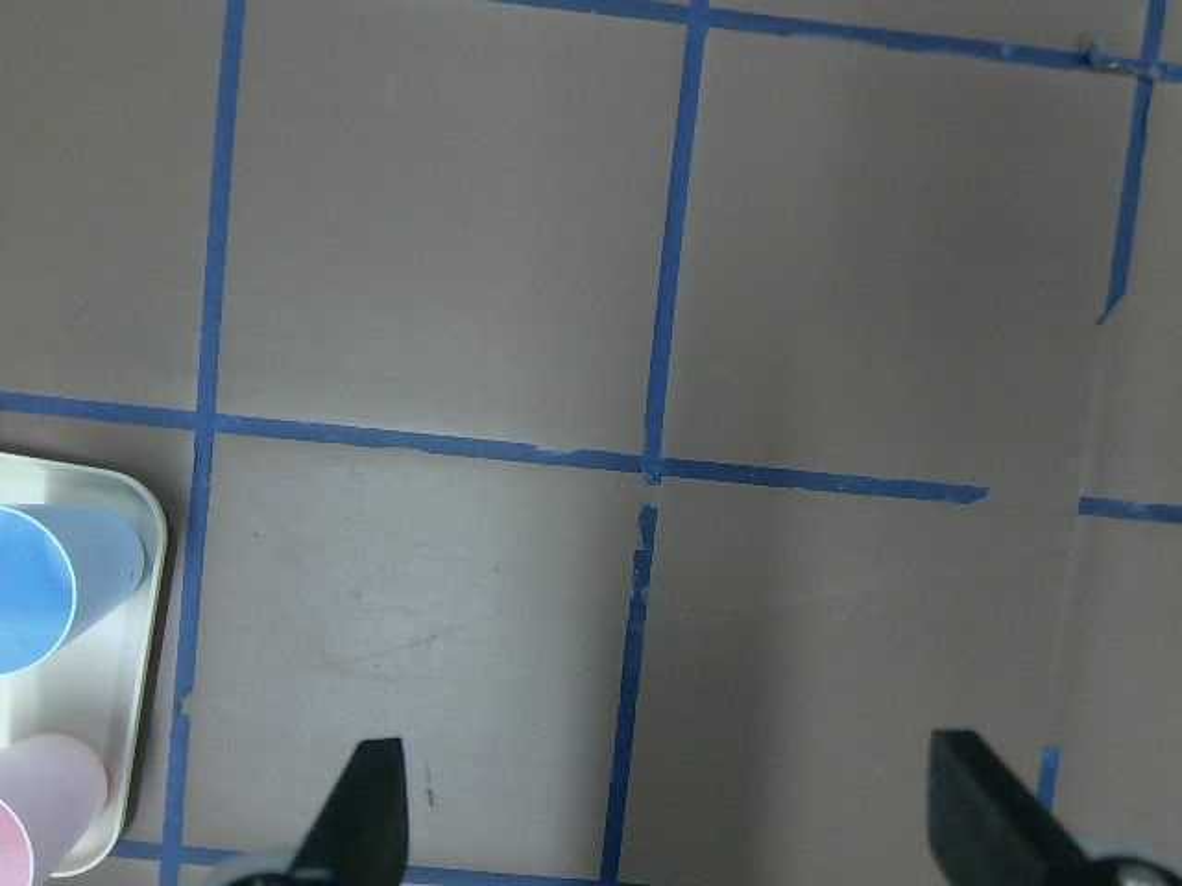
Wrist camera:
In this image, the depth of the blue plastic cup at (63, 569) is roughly 0.44 m.
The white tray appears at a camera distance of 0.46 m.
